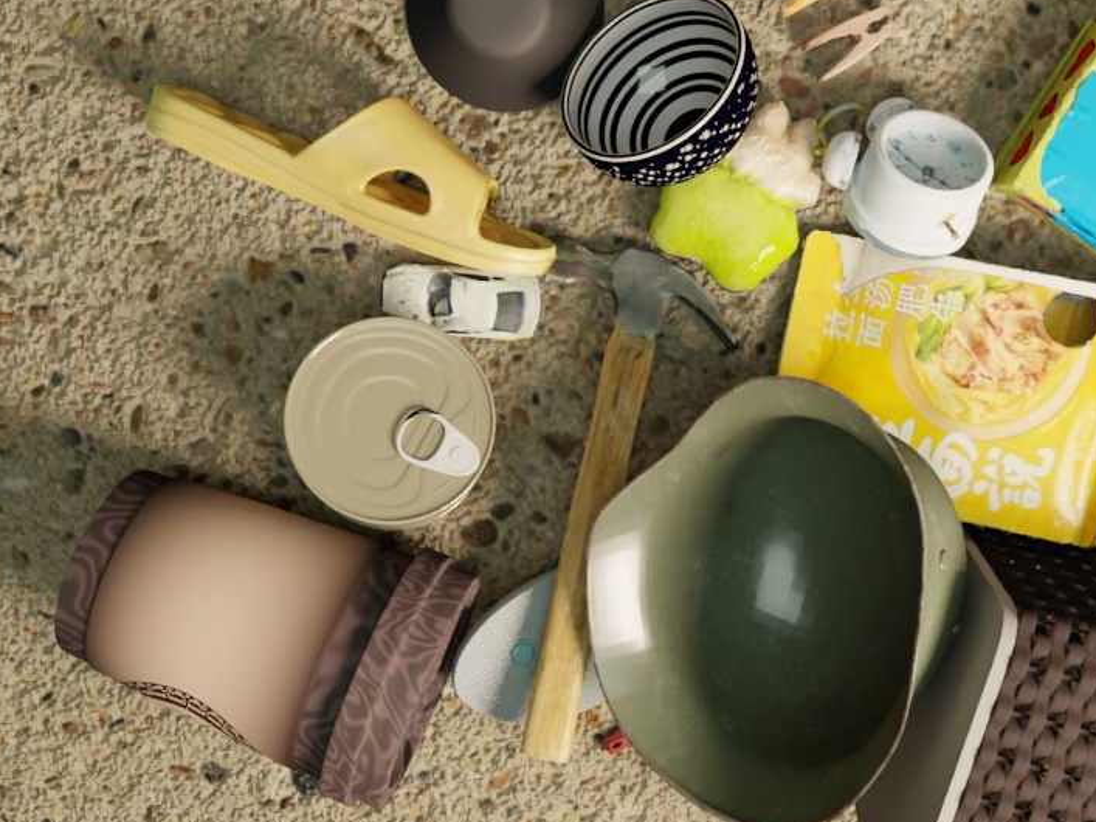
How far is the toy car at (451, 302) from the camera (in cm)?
91.9
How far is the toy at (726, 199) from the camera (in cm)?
89.1
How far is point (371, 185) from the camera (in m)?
0.826
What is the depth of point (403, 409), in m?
0.863
